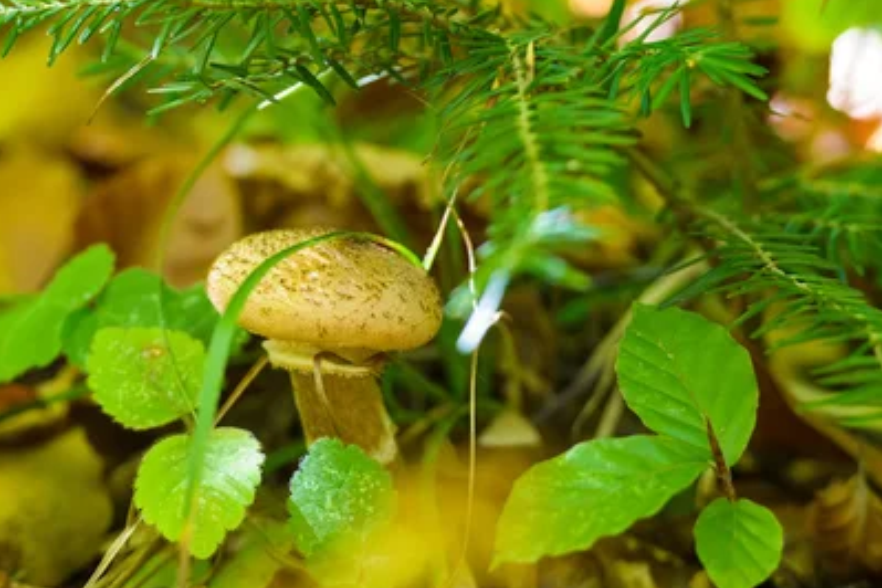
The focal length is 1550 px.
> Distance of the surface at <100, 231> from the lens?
~0.536 metres
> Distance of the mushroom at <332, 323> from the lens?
~0.325 metres
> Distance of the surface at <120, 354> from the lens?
~0.356 metres
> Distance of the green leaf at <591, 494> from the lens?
~0.317 metres
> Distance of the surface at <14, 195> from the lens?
~0.589 metres
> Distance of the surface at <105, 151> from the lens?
~0.617 metres
